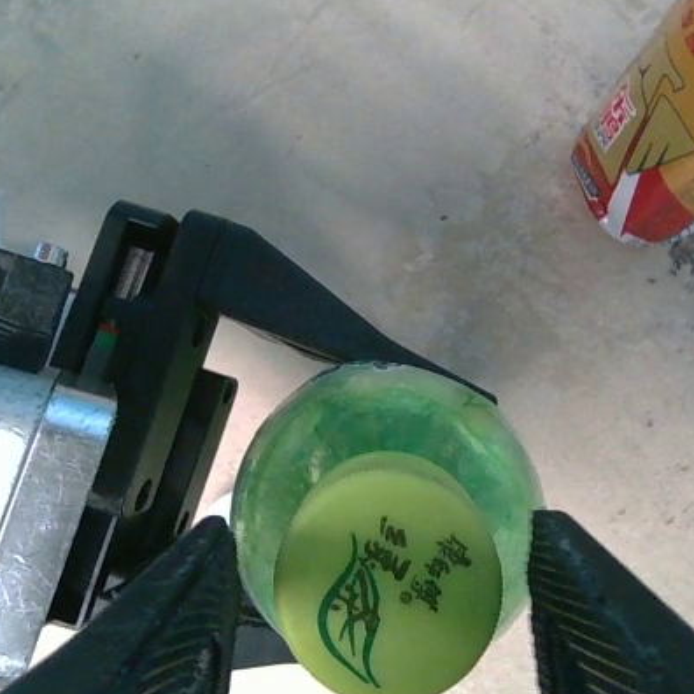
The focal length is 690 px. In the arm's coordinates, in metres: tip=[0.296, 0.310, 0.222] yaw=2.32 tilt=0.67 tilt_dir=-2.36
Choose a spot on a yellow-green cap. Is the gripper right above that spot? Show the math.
Yellow-green cap: pixel (386, 565)
Where the gripper would land: (384, 548)
Offset right in the image ~ 0.001 m
Offset up in the image ~ -0.001 m
Image right, in the arm's axes = (cos(yaw), sin(yaw)) = (cos(2.32), sin(2.32)) = (-0.681, 0.732)
Image up, in the arm's axes = (-sin(yaw), cos(yaw)) = (-0.732, -0.681)
Move = offset right * image right + offset up * image up = 0.001 * (-0.681, 0.732) + (-0.001) * (-0.732, -0.681) = (0.000, 0.001) m
Target = tip + move = (0.296, 0.310) + (0.000, 0.001) = (0.296, 0.311) m
Distance to move = sqrt(0.000**2 + 0.001**2) = 0.001 m
Lined up (within 0.02 m)? 0.001 < 0.02, so yes
